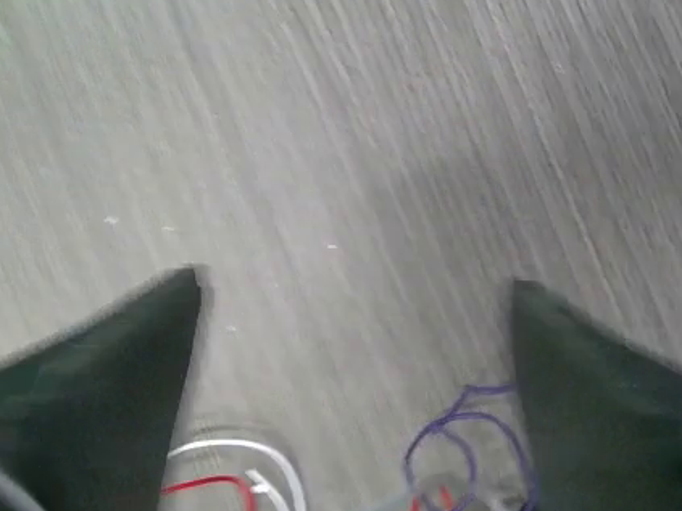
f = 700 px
Give me the depth of the point at (15, 179). Answer in cm.
=> roughly 27.4 cm
What depth would a depth sensor at the camera report for the point at (258, 103)? Answer in cm.
=> roughly 24.4 cm
Is the gap between the camera and the point at (590, 476) smaller than 4 cm? (Y/N)
=> N
